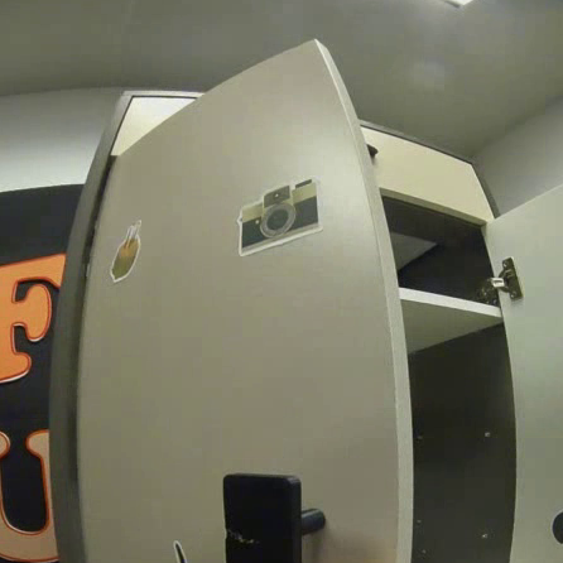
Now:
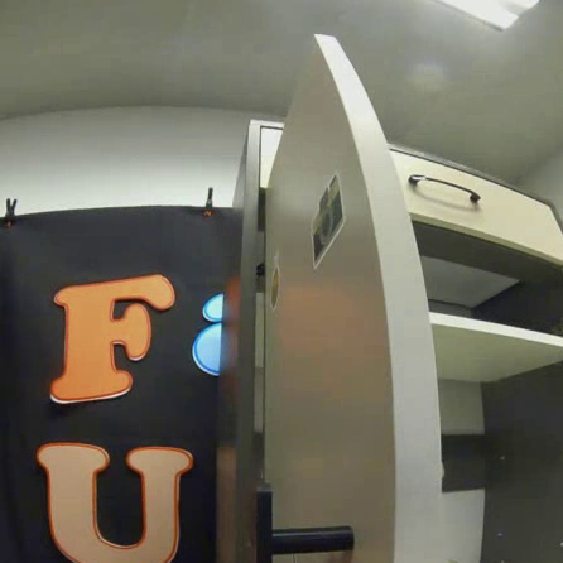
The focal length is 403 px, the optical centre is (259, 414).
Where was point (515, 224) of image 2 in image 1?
[431, 182]
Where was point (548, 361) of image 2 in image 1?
[467, 330]
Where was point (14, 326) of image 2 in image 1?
out of view
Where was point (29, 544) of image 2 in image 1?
out of view
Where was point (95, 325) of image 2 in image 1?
out of view
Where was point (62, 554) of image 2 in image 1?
out of view
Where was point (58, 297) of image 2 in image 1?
out of view
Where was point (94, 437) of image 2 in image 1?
out of view
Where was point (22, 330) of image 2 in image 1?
out of view
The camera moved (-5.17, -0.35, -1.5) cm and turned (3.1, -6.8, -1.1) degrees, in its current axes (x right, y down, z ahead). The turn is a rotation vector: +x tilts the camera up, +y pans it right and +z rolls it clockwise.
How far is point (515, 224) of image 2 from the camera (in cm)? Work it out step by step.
In image 1: (431, 182)
Lens distortion: too large to triangulate
Depth: about 21.8 cm
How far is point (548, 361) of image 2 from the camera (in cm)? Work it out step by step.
In image 1: (467, 330)
Lens distortion: too large to triangulate
Depth: about 26.0 cm
